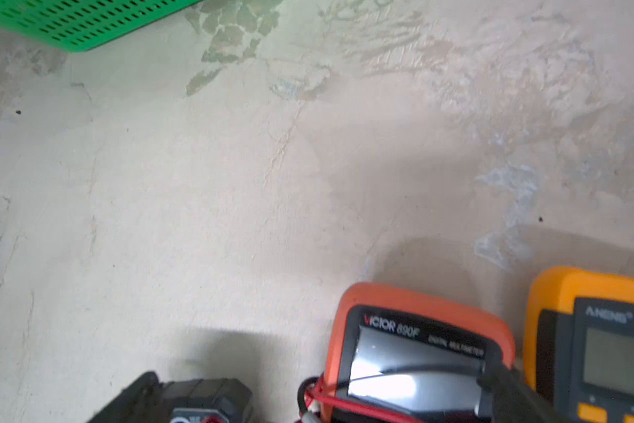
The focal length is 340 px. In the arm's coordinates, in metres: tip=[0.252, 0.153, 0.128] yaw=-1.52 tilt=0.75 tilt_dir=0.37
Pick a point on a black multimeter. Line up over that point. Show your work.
Black multimeter: at (630, 347)
Where the gripper would land: (367, 352)
Offset right in the picture ≈ 0.107 m
Offset up in the picture ≈ 0.007 m
Picture right, in the arm's axes = (cos(yaw), sin(yaw)) = (cos(-1.52), sin(-1.52)) = (0.051, -0.999)
Picture up, in the arm's axes = (-sin(yaw), cos(yaw)) = (0.999, 0.051)
Move = offset right × picture right + offset up × picture up = 0.107 × (0.051, -0.999) + 0.007 × (0.999, 0.051) = (0.012, -0.107) m
Target = tip + move = (0.252, 0.153) + (0.012, -0.107) = (0.264, 0.046) m
Distance to move = √(0.012² + (-0.107)²) = 0.108 m
Lined up already (within 0.02 m)? 0.108 ≥ 0.02, so no
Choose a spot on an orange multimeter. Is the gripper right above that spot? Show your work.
Orange multimeter: at (413, 345)
Where the gripper would land: (367, 352)
Offset right in the picture ≈ 0.021 m
Offset up in the picture ≈ 0.004 m
Picture right, in the arm's axes = (cos(yaw), sin(yaw)) = (cos(-1.52), sin(-1.52)) = (0.051, -0.999)
Picture up, in the arm's axes = (-sin(yaw), cos(yaw)) = (0.999, 0.051)
Move = offset right × picture right + offset up × picture up = 0.021 × (0.051, -0.999) + 0.004 × (0.999, 0.051) = (0.005, -0.021) m
Target = tip + move = (0.252, 0.153) + (0.005, -0.021) = (0.257, 0.132) m
Distance to move = √(0.005² + (-0.021)²) = 0.022 m
Lined up (within 0.02 m)? 0.022 ≥ 0.02, so no
